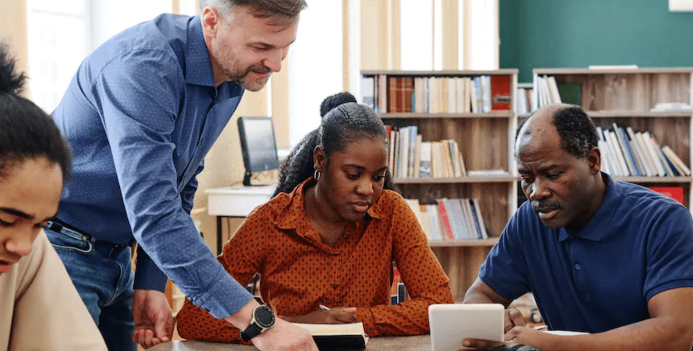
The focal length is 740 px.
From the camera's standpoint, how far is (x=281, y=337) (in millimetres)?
1367

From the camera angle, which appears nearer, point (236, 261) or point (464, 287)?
point (236, 261)

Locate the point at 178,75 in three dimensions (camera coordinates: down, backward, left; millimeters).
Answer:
(-207, -1530, 348)

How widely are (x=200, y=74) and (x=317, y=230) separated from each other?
533mm

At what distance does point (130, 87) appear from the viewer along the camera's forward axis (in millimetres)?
1427

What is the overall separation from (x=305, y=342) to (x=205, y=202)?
3757 millimetres

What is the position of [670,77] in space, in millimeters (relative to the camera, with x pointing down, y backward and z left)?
(-610, -4602, -2016)

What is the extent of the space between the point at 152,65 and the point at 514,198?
3385 millimetres

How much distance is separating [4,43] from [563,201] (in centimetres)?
123

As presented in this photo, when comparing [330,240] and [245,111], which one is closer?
[330,240]

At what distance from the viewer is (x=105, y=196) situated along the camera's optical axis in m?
1.59

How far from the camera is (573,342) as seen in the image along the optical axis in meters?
1.49

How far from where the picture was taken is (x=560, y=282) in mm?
1805

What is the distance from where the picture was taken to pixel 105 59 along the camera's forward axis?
151 centimetres

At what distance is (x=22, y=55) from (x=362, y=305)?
1.89m

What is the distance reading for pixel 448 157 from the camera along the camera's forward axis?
4500 mm

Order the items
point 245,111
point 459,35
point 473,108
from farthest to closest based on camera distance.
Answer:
point 459,35 > point 245,111 > point 473,108

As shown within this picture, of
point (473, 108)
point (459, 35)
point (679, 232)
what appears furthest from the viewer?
point (459, 35)

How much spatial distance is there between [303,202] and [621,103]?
3.29 metres

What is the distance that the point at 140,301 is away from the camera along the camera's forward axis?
1.74 m

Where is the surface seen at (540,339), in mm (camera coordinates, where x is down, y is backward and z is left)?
(328, -1478, -388)

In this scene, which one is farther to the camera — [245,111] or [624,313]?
[245,111]

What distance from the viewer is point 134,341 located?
1777 millimetres
